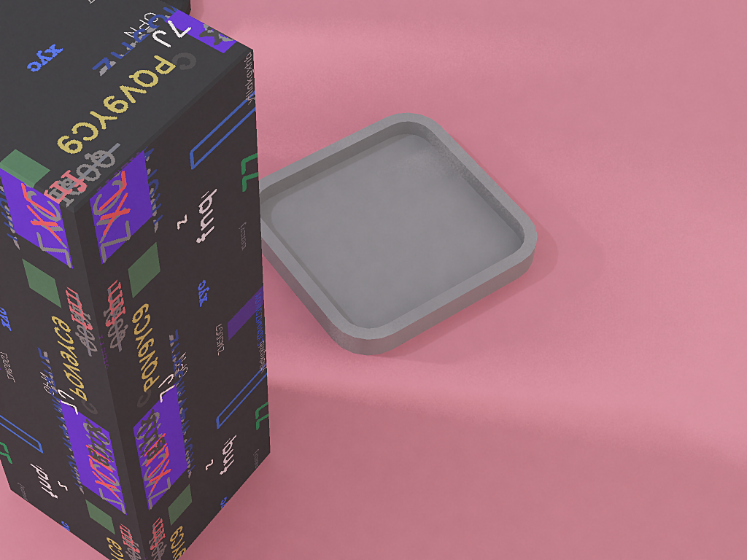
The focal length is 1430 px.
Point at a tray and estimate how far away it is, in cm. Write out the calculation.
Location: (391, 232)
Edges: (288, 285), (486, 173)
Apparent size = √((486 - 288)² + (285 - 173)²) = 227 px
Actual size ≈ 9.9 cm
Depth = focal length × actual size / apparent size = 1430 × 9.9 / 227 = 62.4 cm
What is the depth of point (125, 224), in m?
0.356
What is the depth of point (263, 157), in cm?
62.1
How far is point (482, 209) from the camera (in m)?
0.604
